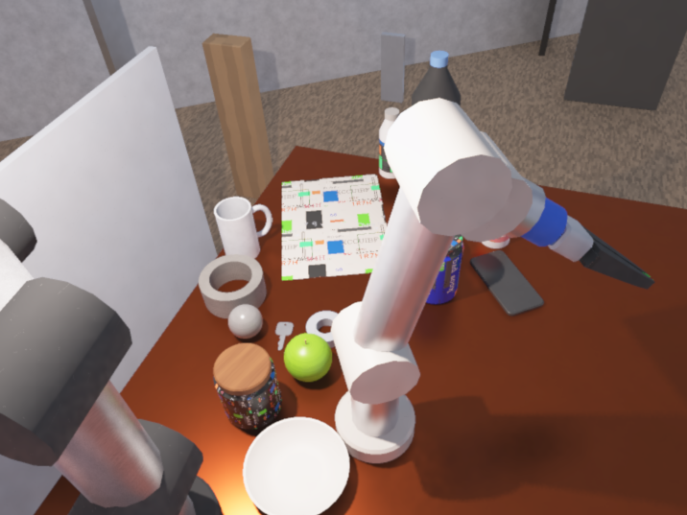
1. Tell me how far into the scene the jar @ column 248, row 386 sits, measured from the camera.
[A] 27.0 cm
[B] 75.8 cm
[C] 45.3 cm
[D] 16.1 cm
B
2. Tell me how far into the scene the phone @ column 506, row 283 sits, measured from the camera.
[A] 99.7 cm
[B] 169.2 cm
A
3. Tell me how far into the scene the spot at column 394, row 190 sits, measured from the camera.
[A] 46.0 cm
[B] 74.6 cm
[C] 196.5 cm
[D] 121.1 cm
D
4. Tell me how far into the scene the spot at column 156, row 464 sits, measured from the camera.
[A] 59.1 cm
[B] 85.6 cm
[C] 40.8 cm
A
5. Tell me how far into the scene the spot at column 53, row 253 sits, measured from the camera.
[A] 113.3 cm
[B] 242.3 cm
[C] 165.7 cm
A
6. Tell me how far into the scene the spot at column 464, row 458 sits, measured from the camera.
[A] 288.7 cm
[B] 78.1 cm
[C] 150.2 cm
[D] 40.6 cm
B
7. camera to the spot at column 286, row 195 distance pls
[A] 217.7 cm
[B] 121.7 cm
[C] 38.0 cm
[D] 68.1 cm
B
